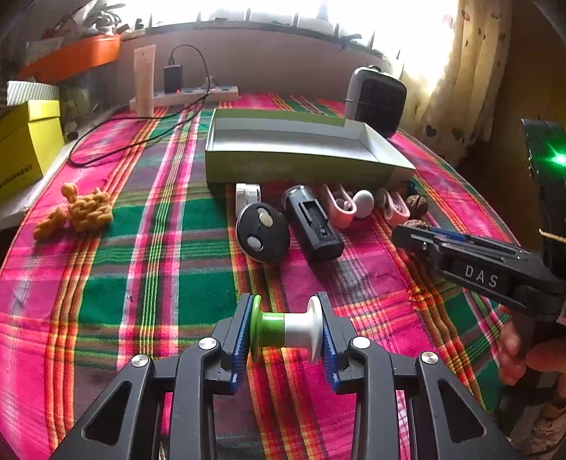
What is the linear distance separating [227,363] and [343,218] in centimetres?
14.8

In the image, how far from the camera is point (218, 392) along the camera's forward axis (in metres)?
0.06

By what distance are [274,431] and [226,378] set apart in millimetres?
55

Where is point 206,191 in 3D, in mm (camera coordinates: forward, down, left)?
(201, -36, 70)

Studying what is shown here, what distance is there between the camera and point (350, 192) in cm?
21.8

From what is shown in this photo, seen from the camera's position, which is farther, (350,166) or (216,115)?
(216,115)

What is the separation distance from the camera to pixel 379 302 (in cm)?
14.5

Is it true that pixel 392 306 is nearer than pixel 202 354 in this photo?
No

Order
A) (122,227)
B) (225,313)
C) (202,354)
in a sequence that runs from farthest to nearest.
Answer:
1. (122,227)
2. (225,313)
3. (202,354)

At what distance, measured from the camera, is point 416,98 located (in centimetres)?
64.9

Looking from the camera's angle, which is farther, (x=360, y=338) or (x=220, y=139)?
(x=220, y=139)

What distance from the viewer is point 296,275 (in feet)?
0.50

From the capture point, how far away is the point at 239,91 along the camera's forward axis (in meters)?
0.54

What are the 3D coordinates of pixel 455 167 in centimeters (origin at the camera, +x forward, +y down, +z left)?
(80.2, -29.2, -77.9)

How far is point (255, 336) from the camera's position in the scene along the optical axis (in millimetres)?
90

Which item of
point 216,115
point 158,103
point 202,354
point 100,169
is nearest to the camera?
point 202,354

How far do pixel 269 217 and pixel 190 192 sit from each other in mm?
93

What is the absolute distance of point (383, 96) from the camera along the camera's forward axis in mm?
341

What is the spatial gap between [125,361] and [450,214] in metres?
0.36

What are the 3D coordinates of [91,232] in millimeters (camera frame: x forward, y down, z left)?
(148, 0, 166)

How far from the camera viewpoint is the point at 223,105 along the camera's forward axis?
0.41 metres

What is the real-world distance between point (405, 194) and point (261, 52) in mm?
566

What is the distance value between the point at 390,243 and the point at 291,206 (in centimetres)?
9.5
